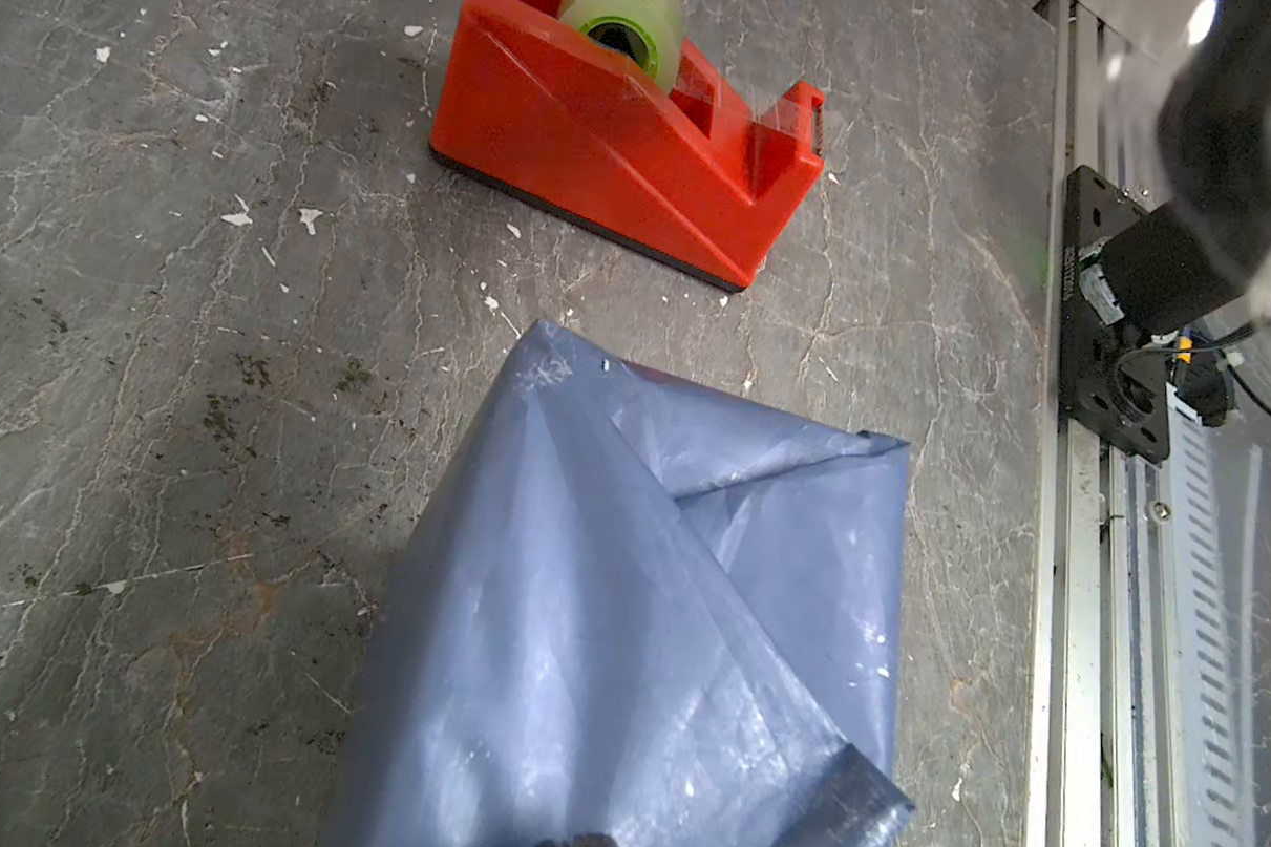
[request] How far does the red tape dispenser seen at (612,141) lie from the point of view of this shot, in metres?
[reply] roughly 0.269 metres
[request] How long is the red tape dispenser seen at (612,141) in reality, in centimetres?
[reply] roughly 14.1 centimetres
